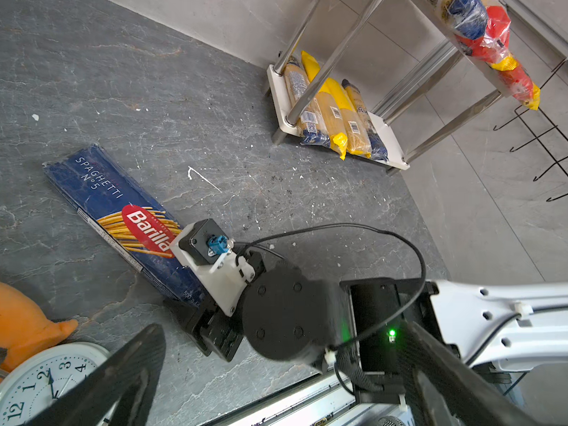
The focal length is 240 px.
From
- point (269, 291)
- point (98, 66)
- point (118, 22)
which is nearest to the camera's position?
point (269, 291)

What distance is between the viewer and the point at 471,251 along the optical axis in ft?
2.48

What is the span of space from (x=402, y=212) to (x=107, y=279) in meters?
0.75

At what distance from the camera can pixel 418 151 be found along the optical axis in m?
0.73

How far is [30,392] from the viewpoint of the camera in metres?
0.19

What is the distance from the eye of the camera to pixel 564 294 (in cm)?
17.7

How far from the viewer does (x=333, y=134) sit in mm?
528

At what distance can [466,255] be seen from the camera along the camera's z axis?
76.5cm

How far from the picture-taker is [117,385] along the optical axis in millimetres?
72

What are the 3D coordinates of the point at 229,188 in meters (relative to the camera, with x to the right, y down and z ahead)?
(-0.099, -0.043, 0.435)

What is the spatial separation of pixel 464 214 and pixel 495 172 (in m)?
0.14

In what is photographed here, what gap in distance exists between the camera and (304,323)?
0.16 metres

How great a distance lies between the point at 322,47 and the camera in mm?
705

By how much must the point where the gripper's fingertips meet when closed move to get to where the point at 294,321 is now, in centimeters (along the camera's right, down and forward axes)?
(0.8, 1.9, 6.2)

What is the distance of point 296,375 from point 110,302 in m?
0.26

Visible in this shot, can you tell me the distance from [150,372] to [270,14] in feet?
2.41

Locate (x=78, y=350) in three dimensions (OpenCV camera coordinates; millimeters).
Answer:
(-183, 114, 217)

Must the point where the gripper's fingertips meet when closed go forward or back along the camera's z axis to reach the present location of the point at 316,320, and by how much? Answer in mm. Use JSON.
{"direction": "forward", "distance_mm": 58}

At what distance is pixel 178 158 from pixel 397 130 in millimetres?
872

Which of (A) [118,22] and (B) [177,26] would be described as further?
(B) [177,26]

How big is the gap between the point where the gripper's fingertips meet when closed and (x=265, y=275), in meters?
0.09

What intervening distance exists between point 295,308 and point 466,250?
830mm

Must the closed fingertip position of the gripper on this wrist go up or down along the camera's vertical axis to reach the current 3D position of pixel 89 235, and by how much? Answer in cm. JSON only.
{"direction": "up", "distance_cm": 2.1}

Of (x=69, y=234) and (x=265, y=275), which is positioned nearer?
(x=265, y=275)

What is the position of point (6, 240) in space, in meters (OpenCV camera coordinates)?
(-0.296, 0.027, 0.253)

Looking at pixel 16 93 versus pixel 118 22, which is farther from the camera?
pixel 118 22

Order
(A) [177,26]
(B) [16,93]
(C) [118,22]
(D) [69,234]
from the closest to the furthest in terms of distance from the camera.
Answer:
1. (D) [69,234]
2. (B) [16,93]
3. (C) [118,22]
4. (A) [177,26]
